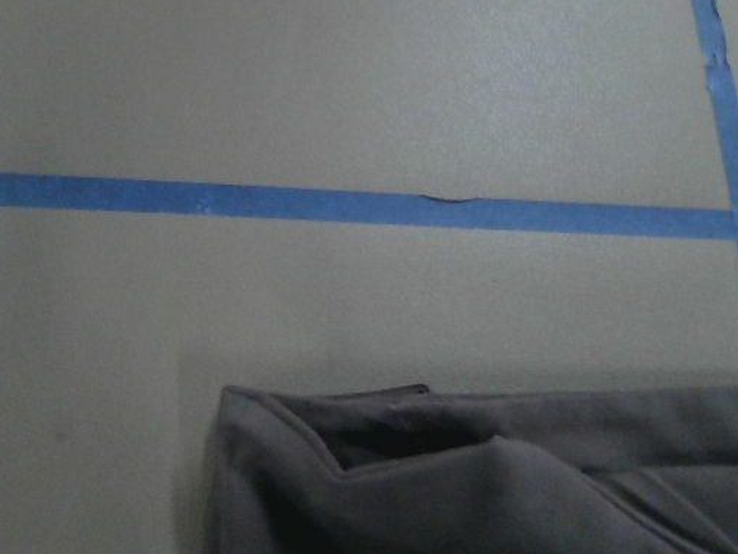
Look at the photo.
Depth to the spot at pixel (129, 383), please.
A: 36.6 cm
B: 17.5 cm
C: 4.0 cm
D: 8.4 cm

B: 17.5 cm

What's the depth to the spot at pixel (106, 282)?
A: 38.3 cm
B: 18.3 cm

B: 18.3 cm

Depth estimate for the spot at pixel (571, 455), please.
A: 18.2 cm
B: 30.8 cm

A: 18.2 cm

